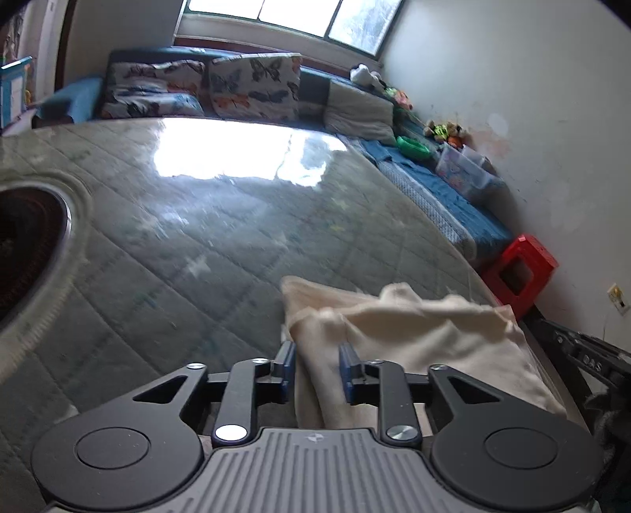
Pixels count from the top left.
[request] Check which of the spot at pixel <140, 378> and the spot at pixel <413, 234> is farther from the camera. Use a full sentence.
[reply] In terms of distance to the camera, between the spot at pixel <140, 378> and the spot at pixel <413, 234> the larger belongs to the spot at pixel <413, 234>.
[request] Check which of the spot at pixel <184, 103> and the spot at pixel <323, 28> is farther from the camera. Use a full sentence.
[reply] In terms of distance to the camera, between the spot at pixel <184, 103> and the spot at pixel <323, 28> the larger belongs to the spot at pixel <323, 28>.
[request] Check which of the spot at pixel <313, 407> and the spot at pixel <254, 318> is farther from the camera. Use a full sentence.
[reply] In terms of distance to the camera, between the spot at pixel <313, 407> and the spot at pixel <254, 318> the larger belongs to the spot at pixel <254, 318>.
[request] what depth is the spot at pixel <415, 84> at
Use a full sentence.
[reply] The z-distance from the camera to the spot at pixel <415, 84> is 85.9 inches.
